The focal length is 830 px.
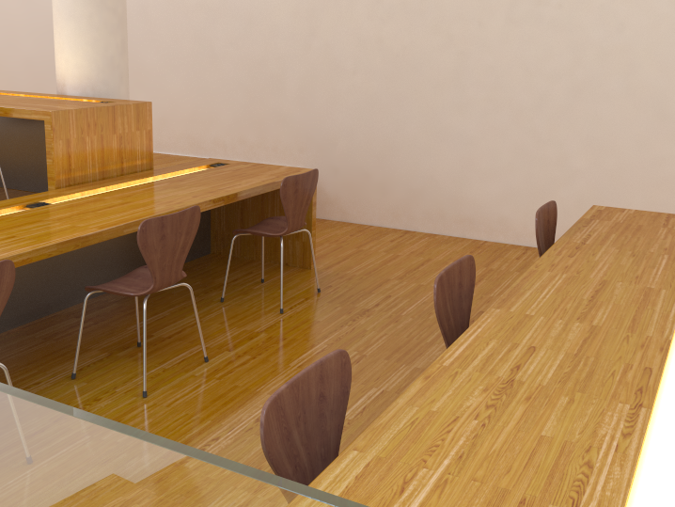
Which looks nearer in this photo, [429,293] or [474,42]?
[429,293]

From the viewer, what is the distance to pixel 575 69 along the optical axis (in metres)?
5.33

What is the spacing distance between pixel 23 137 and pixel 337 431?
3.94 metres

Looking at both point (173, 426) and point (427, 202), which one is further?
point (427, 202)

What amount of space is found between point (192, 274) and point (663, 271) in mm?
2792

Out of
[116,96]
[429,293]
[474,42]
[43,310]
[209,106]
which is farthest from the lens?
[209,106]

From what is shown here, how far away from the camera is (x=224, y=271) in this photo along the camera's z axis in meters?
4.95

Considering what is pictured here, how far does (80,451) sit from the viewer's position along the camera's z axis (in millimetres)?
1390

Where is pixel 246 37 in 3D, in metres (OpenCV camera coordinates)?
(-0.69, -1.65, 6.35)

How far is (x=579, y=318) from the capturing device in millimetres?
2423

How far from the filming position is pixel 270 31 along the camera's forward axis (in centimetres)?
625

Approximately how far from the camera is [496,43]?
552 centimetres

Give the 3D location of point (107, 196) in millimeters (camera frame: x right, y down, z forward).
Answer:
(-1092, -273, 3985)

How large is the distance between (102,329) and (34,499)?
2547 millimetres

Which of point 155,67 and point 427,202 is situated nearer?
point 427,202

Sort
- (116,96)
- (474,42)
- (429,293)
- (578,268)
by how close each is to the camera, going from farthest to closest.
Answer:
(474,42) > (116,96) > (429,293) > (578,268)

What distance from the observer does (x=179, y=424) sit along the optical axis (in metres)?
3.04

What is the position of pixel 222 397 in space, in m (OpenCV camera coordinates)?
(-0.45, 0.56, 3.27)

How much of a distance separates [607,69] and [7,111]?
140 inches

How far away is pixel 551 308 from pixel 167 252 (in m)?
1.53

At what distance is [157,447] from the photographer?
4.24ft

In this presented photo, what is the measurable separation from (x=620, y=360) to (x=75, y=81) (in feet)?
12.6

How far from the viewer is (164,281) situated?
332cm
